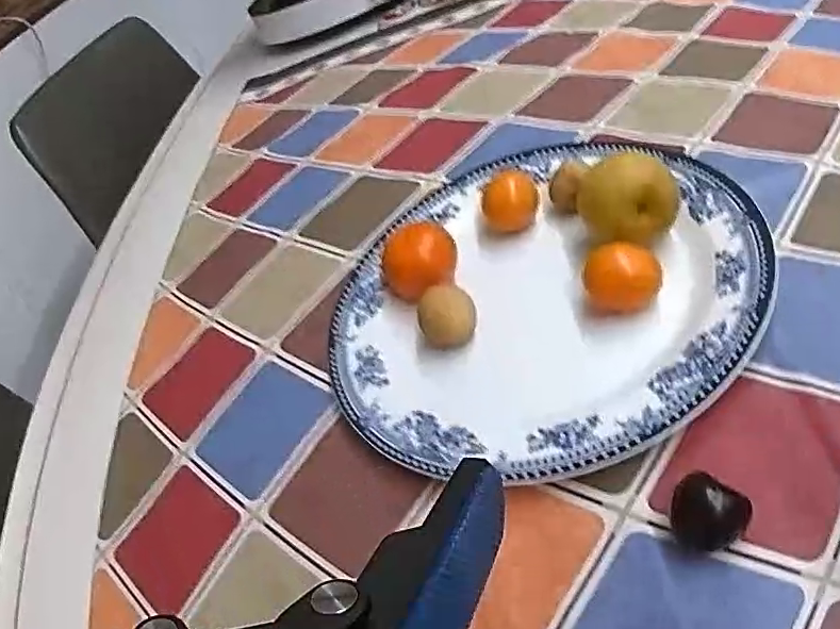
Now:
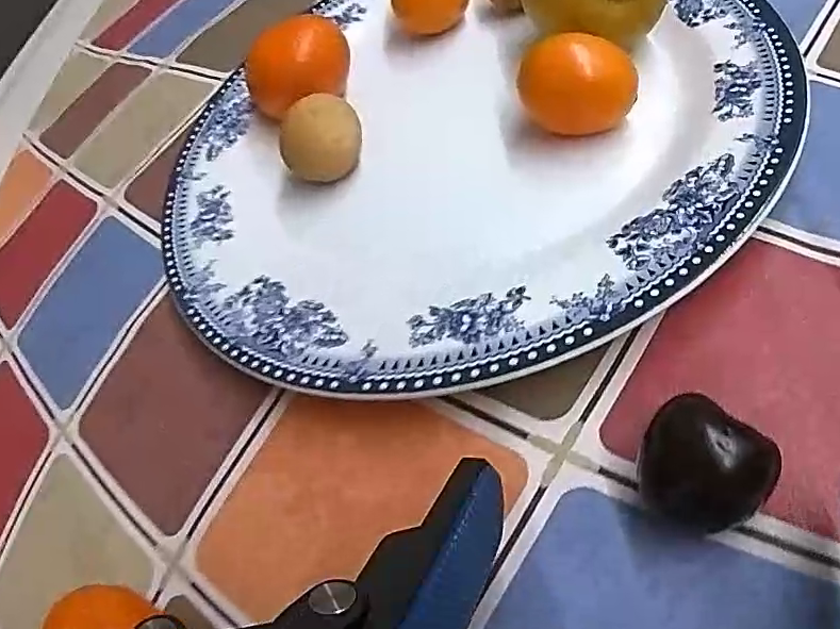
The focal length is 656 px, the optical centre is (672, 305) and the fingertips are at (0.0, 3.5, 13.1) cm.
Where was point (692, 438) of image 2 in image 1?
[697, 497]
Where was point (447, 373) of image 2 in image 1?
[553, 468]
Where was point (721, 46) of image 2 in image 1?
[719, 238]
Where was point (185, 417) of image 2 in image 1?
[370, 504]
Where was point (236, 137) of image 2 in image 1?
[376, 309]
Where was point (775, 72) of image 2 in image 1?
[755, 258]
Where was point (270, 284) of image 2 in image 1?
[425, 415]
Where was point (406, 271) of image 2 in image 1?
[518, 406]
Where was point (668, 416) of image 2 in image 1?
[684, 485]
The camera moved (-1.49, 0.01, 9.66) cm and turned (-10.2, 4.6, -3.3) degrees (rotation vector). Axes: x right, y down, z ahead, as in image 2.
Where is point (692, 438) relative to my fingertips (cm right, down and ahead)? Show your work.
In image 1: (697, 497)
Lens distortion: too large to triangulate
Depth by eye ≈ 11.9 cm
Right of the camera = (x - centre x) × depth / focal length = (692 - 672) × 11.9 / 656 = 0.4 cm
Down from the camera = (y - centre y) × depth / focal length = (438 - 305) × 11.9 / 656 = 2.4 cm
Offset = (right, down, depth) - fingertips = (0.4, 2.4, 11.9) - (0.0, 3.5, 13.1) = (0.4, -1.1, -1.2) cm
Would the fingertips close on that exact spot? maybe
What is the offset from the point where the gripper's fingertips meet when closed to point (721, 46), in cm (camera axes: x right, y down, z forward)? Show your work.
In image 1: (719, 238)
Lens distortion: too large to triangulate
Depth by eye ≈ 20.4 cm
Right of the camera ≈ 1.6 cm
Down from the camera ≈ -8.5 cm
Offset = (right, down, depth) - fingertips = (1.6, -8.5, 20.4) - (0.0, 3.5, 13.1) = (1.6, -12.0, 7.3) cm
Would the fingertips close on that exact spot? no
